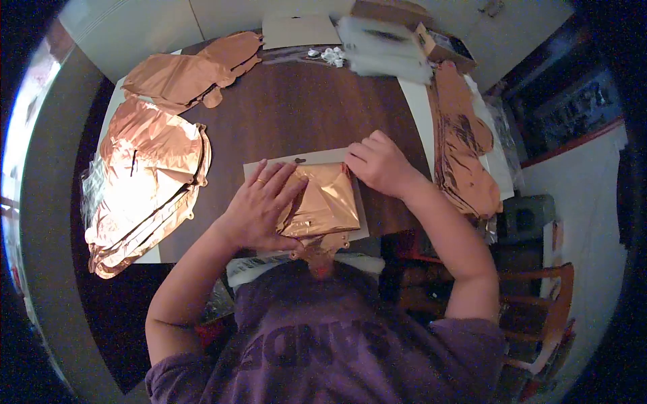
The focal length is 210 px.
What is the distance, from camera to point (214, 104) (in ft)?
1.197

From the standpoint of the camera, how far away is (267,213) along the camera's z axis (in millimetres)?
296

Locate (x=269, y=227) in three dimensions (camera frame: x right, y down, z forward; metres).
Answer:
(-0.073, 0.047, 0.299)

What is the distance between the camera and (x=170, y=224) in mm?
312

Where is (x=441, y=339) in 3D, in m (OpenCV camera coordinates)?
(0.180, 0.212, 0.208)

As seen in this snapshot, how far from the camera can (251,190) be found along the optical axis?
12.09 inches

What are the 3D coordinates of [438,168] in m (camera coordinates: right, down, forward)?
(0.256, -0.058, 0.387)

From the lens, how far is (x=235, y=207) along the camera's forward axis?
0.290 meters

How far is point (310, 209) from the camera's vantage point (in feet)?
1.096

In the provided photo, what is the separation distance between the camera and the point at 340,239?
339mm

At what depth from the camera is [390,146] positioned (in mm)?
301

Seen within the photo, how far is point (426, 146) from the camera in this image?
0.392 m
